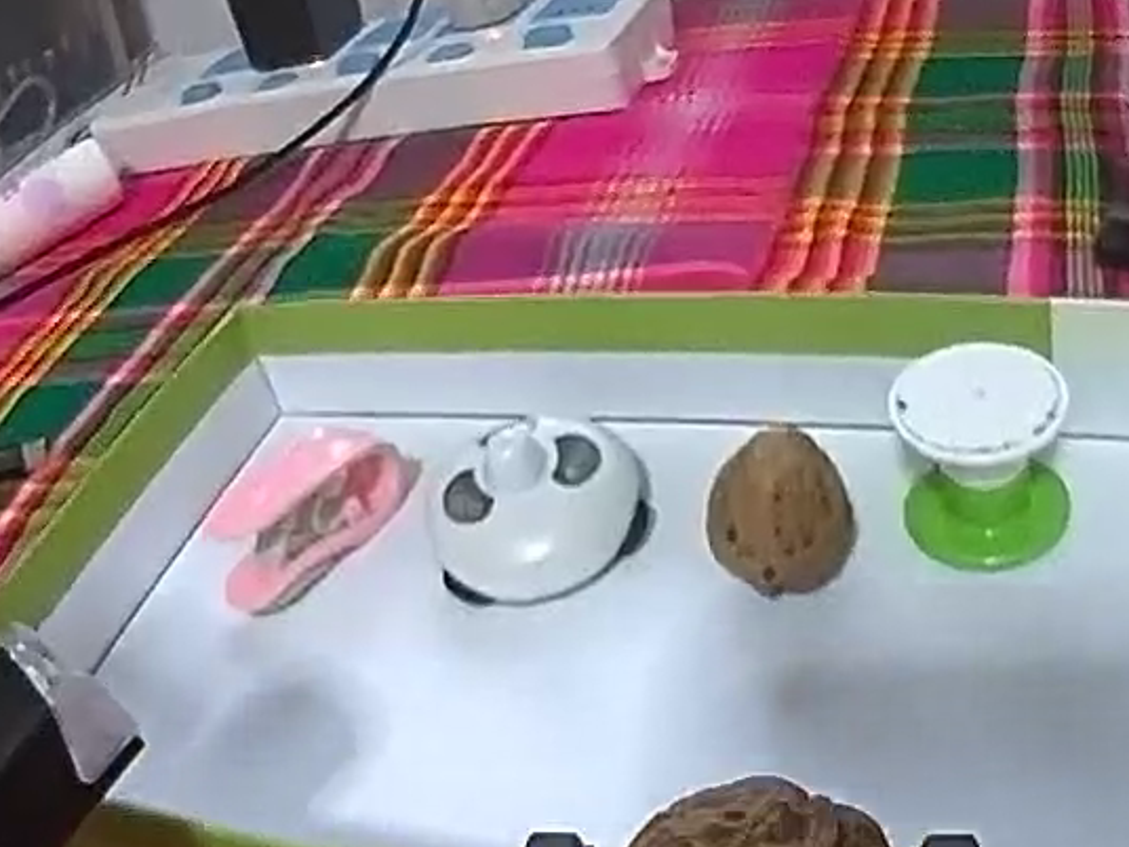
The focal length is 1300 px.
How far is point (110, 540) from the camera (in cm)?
27.0
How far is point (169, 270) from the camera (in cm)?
42.2
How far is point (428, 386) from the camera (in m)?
0.307
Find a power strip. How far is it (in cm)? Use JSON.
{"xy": [407, 76], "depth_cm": 45.1}
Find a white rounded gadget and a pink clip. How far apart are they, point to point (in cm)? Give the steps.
White rounded gadget: pixel (536, 504), depth ~ 25.7 cm
Pink clip: pixel (310, 504), depth ~ 26.8 cm
Gap in the image plane ~ 5.1 cm
Depth gap = 26.8 - 25.7 = 1.1 cm
Total distance = sqrt(gap in the image plane**2 + depth gap**2) = sqrt(5.1**2 + 1.1**2) = 5.2 cm
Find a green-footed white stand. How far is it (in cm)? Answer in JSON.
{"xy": [978, 458], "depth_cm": 22.6}
